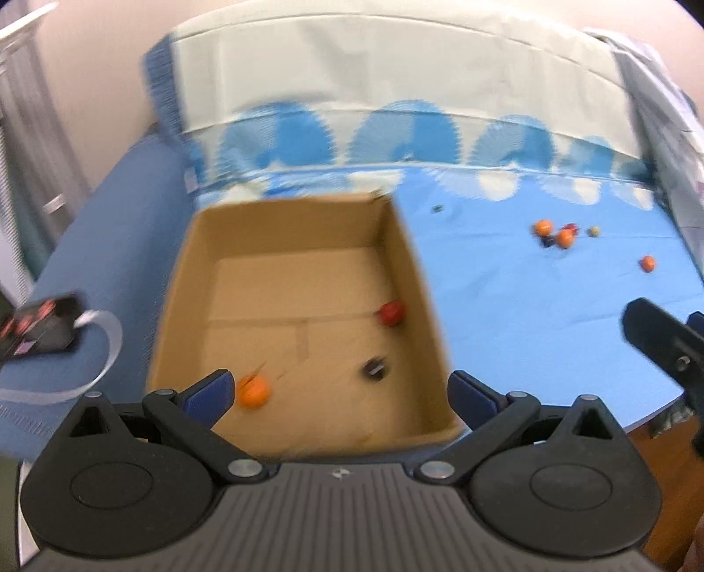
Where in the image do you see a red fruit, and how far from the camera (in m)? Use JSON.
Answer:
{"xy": [392, 313], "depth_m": 0.421}

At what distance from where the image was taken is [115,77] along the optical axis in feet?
1.94

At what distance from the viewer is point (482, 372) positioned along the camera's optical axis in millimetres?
410

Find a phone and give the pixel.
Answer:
(40, 330)

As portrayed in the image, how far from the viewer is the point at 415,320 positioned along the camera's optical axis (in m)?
0.38

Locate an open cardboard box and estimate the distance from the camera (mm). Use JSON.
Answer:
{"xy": [423, 282], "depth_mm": 349}

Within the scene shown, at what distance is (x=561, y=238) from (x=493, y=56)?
45.0cm

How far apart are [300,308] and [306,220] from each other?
132 mm

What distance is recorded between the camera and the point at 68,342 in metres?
0.25

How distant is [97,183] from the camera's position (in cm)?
82.4

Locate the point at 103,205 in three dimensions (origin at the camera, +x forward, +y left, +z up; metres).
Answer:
(0.433, 0.412, 0.150)

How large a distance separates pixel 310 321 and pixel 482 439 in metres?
0.38

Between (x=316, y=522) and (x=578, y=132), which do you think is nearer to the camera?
(x=316, y=522)

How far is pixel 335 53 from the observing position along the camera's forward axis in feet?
1.78

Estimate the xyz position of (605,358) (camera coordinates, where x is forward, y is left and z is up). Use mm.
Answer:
(398, -426, -106)

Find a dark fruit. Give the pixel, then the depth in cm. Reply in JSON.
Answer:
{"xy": [374, 368], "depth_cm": 37.4}

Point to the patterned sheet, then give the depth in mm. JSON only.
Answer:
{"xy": [528, 308], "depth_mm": 472}

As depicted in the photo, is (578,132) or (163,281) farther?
(578,132)

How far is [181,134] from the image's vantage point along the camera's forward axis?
0.60 meters

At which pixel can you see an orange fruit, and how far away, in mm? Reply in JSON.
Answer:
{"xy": [253, 392], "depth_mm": 346}

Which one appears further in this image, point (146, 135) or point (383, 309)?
point (146, 135)

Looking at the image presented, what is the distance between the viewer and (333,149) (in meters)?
0.68
